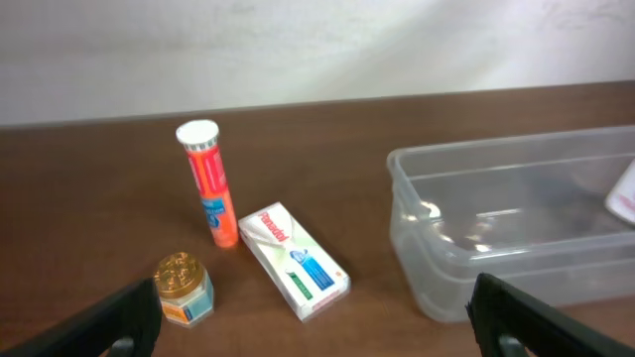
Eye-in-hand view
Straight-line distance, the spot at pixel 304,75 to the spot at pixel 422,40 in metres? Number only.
0.227

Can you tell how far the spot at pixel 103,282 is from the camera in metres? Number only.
0.308

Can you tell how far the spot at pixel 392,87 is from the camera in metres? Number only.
0.641

